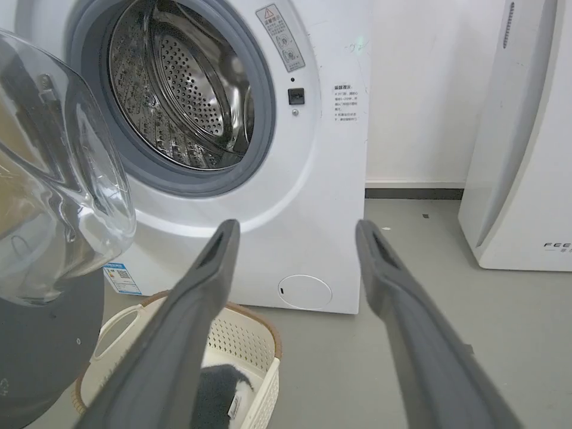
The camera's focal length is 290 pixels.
What distance is there between pixel (271, 371) and pixel (344, 205) in m? Roughly is fine. Just the number. -> 0.27
The drum @ (192, 101) is how far from the camera in m? Roughly is fine. Just the number. -> 0.78
Quick check: how far is the drum @ (192, 101) from pixel (537, 80) in m? Roughly is fine. Just the number. -> 0.75
Distance from camera to pixel (124, 266) minus distance to pixel (538, 179): what is it in m? Roughly is fine. Just the number. -> 0.14
What's the camera's distance to pixel (431, 281) in m? Roughly is fine. Just the number. -> 0.70
Which is farther away in this picture, pixel (464, 139) or pixel (271, 371)? -> pixel (464, 139)
